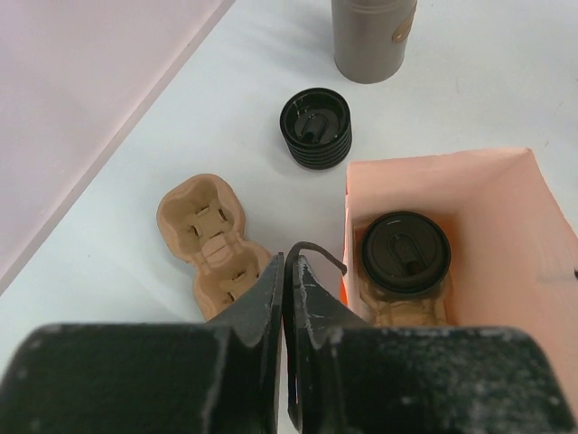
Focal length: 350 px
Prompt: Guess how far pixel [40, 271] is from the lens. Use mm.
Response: 546 mm

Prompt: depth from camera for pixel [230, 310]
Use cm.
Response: 8.8 cm

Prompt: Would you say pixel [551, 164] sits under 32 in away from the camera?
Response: yes

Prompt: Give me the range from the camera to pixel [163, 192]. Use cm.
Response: 54.2 cm

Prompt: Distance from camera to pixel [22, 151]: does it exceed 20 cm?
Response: yes

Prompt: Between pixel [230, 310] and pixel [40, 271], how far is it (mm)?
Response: 597 mm

